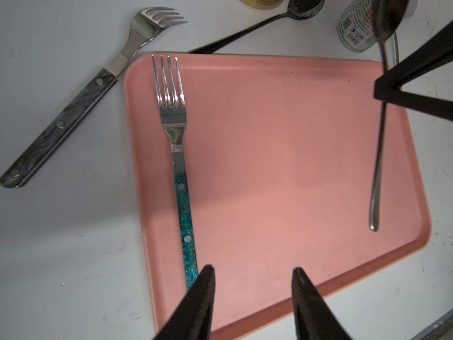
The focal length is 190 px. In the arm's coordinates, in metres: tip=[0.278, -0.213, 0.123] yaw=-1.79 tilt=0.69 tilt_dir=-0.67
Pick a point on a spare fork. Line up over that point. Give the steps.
Spare fork: pixel (60, 123)
Spot straight below the gripper: (219, 234)
Gap right in the picture: about -0.134 m
Gap up in the picture: about 0.092 m
Picture right, in the arm's axes = (cos(yaw), sin(yaw)) = (cos(-1.79), sin(-1.79)) = (-0.217, -0.976)
Picture up, in the arm's axes = (-sin(yaw), cos(yaw)) = (0.976, -0.217)
Move = gap right * picture right + gap up * picture up = -0.134 * (-0.217, -0.976) + 0.092 * (0.976, -0.217) = (0.119, 0.111) m
Goal = tip + move = (0.278, -0.213) + (0.119, 0.111) = (0.397, -0.102) m
Length of the move = sqrt(0.119^2 + 0.111^2) = 0.163 m
Lined up before the move (within 0.02 m)? 0.163 >= 0.02, so no
